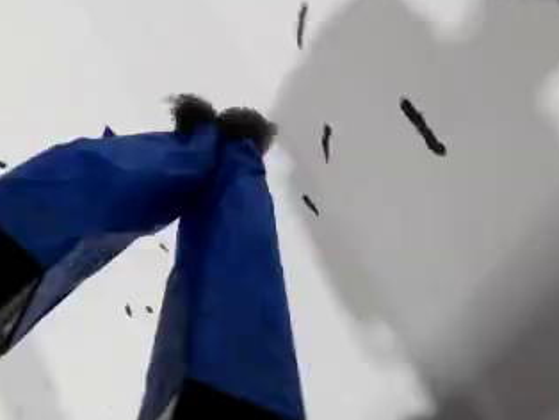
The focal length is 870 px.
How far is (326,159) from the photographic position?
8.91 inches

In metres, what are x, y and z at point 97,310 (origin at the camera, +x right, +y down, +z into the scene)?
(-0.059, 0.033, 0.280)

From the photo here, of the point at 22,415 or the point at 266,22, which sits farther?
the point at 22,415

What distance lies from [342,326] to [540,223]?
5.8 centimetres

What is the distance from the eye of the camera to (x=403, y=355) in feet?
0.740

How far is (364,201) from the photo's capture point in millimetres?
223

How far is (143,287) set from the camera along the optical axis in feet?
0.879

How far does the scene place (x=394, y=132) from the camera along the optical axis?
21.6cm

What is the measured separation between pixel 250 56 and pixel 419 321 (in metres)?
0.082

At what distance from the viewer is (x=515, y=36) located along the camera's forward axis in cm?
19.7

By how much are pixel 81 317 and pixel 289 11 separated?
0.126 m

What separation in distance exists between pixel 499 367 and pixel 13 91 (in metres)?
0.176

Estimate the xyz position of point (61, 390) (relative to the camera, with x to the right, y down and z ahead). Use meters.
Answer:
(-0.075, 0.062, 0.296)

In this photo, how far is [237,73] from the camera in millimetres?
236

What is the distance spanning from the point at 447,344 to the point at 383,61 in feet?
0.231

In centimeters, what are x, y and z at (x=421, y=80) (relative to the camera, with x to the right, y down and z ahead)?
(3.3, -3.1, 21.0)

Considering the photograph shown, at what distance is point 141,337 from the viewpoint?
0.890ft

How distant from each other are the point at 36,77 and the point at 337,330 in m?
0.129

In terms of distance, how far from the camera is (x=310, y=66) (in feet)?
0.736
